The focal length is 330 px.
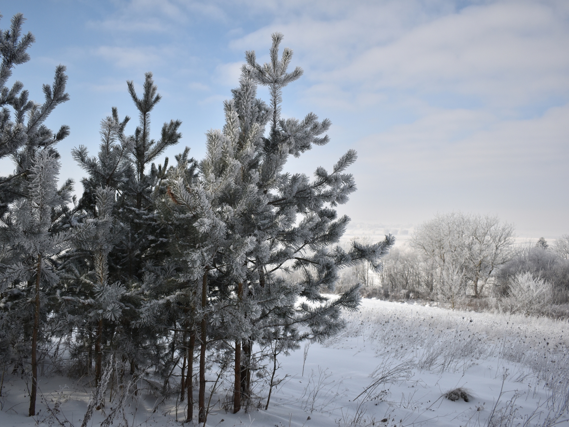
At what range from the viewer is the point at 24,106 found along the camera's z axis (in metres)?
4.07

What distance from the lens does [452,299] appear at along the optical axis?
63.2 ft

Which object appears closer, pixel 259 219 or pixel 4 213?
pixel 259 219

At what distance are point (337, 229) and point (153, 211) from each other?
7.15 feet

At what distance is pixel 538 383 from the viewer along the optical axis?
590 cm

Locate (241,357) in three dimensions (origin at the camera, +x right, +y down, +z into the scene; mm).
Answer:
(-496, 1655, 3756)

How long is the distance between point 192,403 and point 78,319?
4.55 ft

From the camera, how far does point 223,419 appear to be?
3440 millimetres

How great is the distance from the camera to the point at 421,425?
13.3ft

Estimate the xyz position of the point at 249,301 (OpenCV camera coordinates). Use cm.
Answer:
(-32, 80, 295)

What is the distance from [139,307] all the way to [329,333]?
2.14m

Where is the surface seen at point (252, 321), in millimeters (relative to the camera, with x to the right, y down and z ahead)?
(-351, 1183, 3562)

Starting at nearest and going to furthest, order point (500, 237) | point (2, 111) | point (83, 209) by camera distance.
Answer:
1. point (2, 111)
2. point (83, 209)
3. point (500, 237)

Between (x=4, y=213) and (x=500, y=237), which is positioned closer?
(x=4, y=213)

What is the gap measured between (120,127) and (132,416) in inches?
127

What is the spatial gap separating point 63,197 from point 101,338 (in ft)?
5.15

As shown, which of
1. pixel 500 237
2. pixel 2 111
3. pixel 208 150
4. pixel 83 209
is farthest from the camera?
pixel 500 237

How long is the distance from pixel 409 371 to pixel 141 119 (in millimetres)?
6225

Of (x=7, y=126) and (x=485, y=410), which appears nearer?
(x=7, y=126)

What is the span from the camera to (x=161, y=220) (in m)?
3.08

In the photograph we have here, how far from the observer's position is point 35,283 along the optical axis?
3411 millimetres

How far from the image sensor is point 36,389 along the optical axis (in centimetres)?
305

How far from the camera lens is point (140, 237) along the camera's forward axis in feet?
12.6
